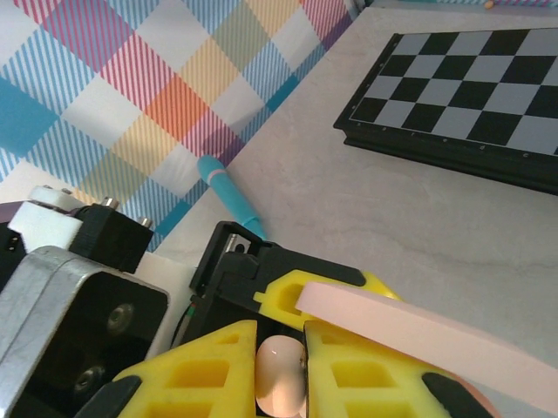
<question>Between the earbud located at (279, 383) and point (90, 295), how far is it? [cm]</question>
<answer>5.1 cm</answer>
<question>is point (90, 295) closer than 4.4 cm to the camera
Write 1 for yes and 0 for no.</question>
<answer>0</answer>
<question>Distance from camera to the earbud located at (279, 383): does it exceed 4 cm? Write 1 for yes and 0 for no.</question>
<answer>1</answer>
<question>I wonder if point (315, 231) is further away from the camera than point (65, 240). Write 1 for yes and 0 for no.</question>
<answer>1</answer>
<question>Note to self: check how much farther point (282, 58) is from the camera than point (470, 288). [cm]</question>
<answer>34.6 cm</answer>
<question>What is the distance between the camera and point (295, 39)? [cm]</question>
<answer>67.9 cm</answer>
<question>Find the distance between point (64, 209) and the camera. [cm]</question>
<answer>11.0 cm</answer>
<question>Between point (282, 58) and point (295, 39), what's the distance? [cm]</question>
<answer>4.4 cm</answer>
